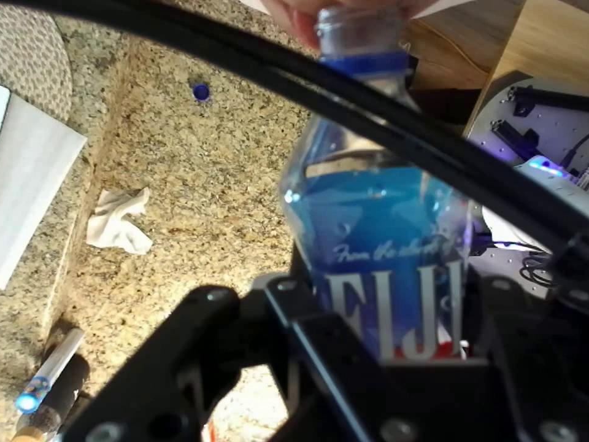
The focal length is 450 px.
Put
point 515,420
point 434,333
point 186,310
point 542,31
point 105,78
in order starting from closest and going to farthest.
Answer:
point 515,420, point 186,310, point 434,333, point 105,78, point 542,31

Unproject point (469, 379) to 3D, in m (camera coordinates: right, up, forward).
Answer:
(0.036, -0.032, 0.092)

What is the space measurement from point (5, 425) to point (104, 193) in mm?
483

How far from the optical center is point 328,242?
0.131 m

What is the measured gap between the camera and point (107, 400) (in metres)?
0.083

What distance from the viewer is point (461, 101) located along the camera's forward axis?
3.470ft

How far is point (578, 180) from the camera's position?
0.851m

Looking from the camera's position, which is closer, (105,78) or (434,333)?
(434,333)

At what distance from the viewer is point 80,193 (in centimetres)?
76.0

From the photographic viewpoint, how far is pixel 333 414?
80 millimetres

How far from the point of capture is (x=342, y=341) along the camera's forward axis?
0.310 feet

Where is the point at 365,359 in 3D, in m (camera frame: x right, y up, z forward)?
(0.014, -0.027, 0.089)

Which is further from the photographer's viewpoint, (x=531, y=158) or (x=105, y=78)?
(x=531, y=158)

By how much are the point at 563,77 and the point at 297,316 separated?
943 mm

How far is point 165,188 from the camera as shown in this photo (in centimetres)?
89.6

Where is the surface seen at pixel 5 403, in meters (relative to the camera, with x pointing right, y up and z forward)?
(-0.547, -0.346, 0.846)

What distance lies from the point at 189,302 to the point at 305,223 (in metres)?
0.040

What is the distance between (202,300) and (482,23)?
1817 mm

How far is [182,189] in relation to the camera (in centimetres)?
90.0

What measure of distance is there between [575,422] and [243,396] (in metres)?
1.067

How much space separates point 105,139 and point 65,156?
0.083m

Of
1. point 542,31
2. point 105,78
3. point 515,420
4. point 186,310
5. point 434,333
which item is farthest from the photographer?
point 542,31

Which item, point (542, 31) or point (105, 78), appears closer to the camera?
point (105, 78)
